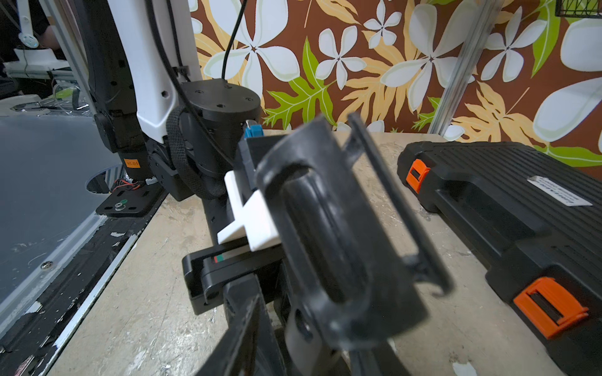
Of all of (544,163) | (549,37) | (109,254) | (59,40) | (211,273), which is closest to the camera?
(211,273)

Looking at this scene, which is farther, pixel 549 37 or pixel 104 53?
pixel 549 37

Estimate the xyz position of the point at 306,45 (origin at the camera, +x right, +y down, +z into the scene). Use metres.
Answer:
(0.017, -0.355, 0.565)

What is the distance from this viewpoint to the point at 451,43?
0.588 metres

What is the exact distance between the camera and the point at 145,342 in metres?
0.206

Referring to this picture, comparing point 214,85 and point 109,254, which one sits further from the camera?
point 109,254

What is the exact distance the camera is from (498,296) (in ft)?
0.854

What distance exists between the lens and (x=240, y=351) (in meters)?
0.071

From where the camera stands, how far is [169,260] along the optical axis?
0.276 meters

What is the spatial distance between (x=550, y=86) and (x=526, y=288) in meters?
0.449

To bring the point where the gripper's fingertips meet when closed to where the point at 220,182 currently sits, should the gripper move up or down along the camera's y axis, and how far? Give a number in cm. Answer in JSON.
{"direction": "up", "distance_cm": 5.5}

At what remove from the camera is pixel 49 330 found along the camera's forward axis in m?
0.208

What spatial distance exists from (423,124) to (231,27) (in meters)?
0.645

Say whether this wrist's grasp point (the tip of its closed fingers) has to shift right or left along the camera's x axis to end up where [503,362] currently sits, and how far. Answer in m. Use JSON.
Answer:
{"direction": "right", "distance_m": 0.199}

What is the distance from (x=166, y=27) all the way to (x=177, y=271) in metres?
0.242

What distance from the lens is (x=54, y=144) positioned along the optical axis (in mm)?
479

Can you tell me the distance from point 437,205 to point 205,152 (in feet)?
1.148

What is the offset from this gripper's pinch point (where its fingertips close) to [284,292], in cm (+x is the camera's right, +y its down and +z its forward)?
(-1.2, 1.9, 5.5)

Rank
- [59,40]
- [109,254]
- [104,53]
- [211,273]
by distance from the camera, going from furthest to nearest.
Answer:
[59,40], [109,254], [104,53], [211,273]

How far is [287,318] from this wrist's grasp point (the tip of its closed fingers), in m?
0.075

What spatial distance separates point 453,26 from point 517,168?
16.91 inches

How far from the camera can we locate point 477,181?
32.5 cm

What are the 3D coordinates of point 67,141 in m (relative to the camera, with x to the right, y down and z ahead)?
(-0.547, -0.102, 0.496)

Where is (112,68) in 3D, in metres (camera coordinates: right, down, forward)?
(-0.224, -0.133, 0.252)

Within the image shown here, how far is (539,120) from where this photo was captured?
44.8 cm

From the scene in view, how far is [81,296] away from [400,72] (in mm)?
792

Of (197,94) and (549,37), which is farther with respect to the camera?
(549,37)
